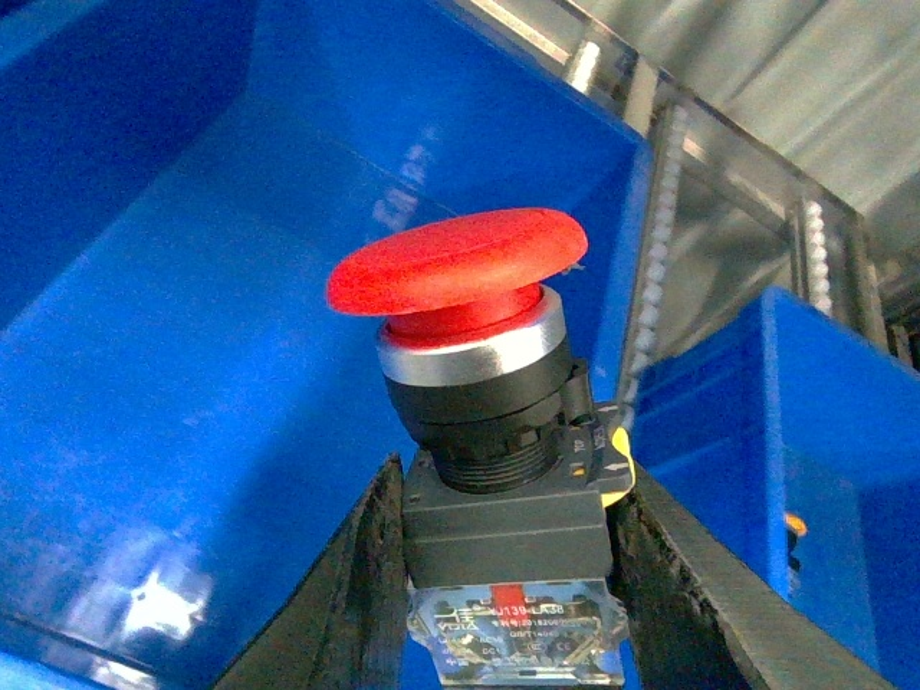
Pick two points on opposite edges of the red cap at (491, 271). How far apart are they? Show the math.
Physical size ~ 3.6 cm
Opposite edges: (329, 302), (584, 254)
Size in pixels = sqrt((584 - 329)**2 + (302 - 254)**2) = 259 px
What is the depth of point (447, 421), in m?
0.079
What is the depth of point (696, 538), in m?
0.074
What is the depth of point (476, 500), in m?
0.082
